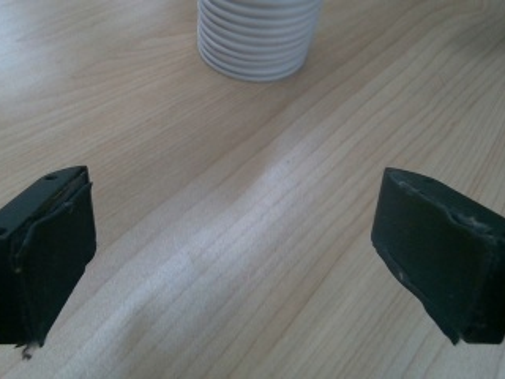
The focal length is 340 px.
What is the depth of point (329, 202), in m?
0.165
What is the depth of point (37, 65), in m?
0.210
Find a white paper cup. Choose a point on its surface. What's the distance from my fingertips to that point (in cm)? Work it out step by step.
Where the fingertips would meet: pixel (243, 195), depth ≈ 11.2 cm
White paper cup: pixel (253, 32), depth ≈ 18.4 cm
Forward = object depth - fingertip depth = 18.4 - 11.2 = 7.2 cm
Right of the fingertips ≈ 1.2 cm
Down from the fingertips ≈ -8.7 cm
Distance = √(forward² + right² + down²) = √(7.2² + 1.2² + (-8.7)²) = 11.4 cm
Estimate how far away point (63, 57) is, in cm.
21.5
